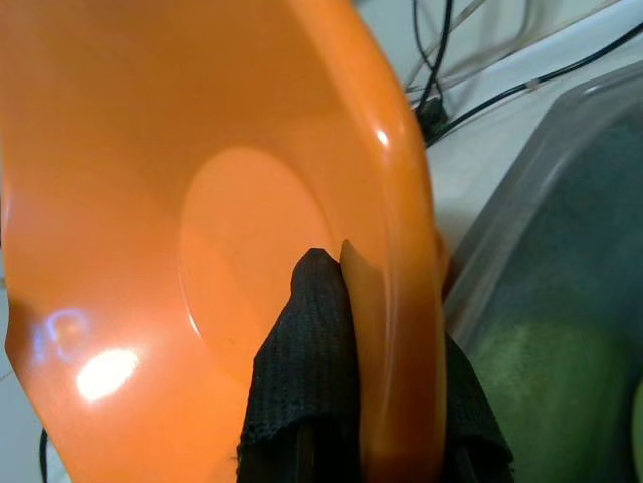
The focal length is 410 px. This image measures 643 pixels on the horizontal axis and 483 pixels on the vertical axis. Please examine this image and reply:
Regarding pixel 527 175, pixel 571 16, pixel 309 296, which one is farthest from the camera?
pixel 571 16

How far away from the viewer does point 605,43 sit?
356 millimetres

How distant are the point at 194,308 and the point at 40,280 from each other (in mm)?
76

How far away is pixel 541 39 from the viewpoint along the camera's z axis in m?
0.401

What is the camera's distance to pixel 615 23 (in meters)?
0.350

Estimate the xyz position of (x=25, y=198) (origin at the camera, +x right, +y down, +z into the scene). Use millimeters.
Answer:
(-132, -17, 178)

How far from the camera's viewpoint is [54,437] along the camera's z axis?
17.5cm

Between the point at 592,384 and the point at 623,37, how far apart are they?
299 millimetres

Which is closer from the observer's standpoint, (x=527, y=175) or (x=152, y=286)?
(x=152, y=286)

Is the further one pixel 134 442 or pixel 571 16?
pixel 571 16

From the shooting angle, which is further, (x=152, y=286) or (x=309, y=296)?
(x=152, y=286)

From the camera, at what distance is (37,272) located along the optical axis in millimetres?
184

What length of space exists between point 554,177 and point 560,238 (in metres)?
0.044

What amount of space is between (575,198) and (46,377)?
31.9 cm

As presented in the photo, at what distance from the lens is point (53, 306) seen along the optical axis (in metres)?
0.186

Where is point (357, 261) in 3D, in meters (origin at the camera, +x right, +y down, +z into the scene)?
(0.007, 0.005, 0.076)

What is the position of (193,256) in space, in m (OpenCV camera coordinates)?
(-0.054, 0.009, 0.169)

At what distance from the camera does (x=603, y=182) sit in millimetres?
269

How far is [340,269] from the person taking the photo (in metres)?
0.081

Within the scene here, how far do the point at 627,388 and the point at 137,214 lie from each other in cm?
31.0

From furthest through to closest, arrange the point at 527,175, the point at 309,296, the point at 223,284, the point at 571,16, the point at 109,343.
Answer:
the point at 571,16 → the point at 527,175 → the point at 109,343 → the point at 223,284 → the point at 309,296

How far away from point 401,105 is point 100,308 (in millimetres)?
180

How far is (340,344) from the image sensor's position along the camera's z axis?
0.064 meters
